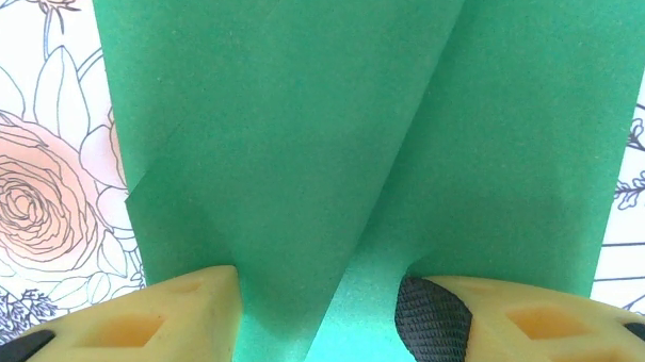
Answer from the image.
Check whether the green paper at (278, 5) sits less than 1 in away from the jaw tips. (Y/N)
N.
